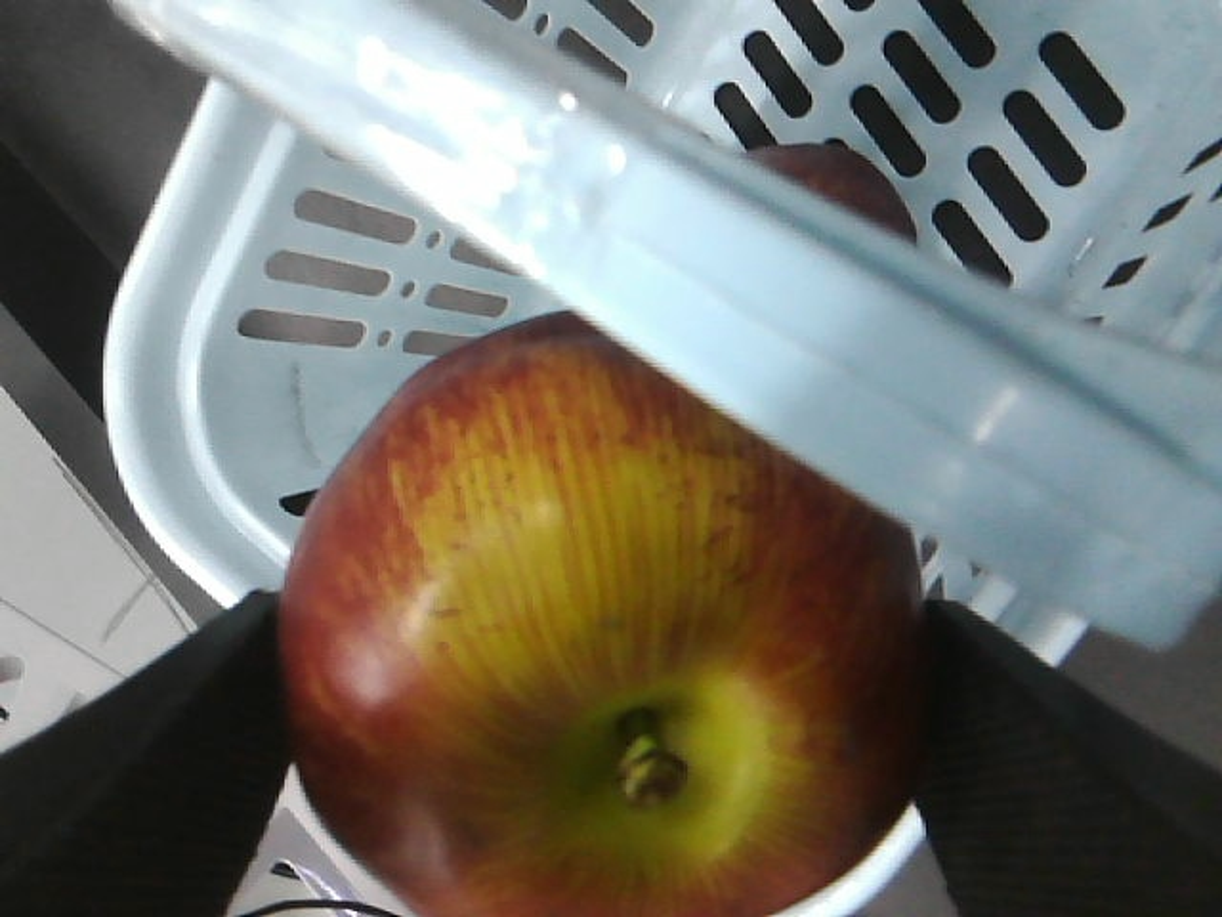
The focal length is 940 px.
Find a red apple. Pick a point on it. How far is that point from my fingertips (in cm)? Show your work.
Where the fingertips would meet: pixel (617, 673), depth ≈ 12.0 cm
Red apple: pixel (604, 650), depth ≈ 9.1 cm
Ahead = object depth - fingertip depth = 9.1 - 12.0 = -2.9 cm
Right of the fingertips ≈ -0.1 cm
Down from the fingertips ≈ -1.0 cm
Total distance = √(ahead² + right² + down²) = √((-2.9)² + (-0.1)² + (-1.0)²) = 3.1 cm
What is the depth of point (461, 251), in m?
0.28
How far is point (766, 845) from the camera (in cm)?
10.2
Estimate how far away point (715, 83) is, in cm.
29.3
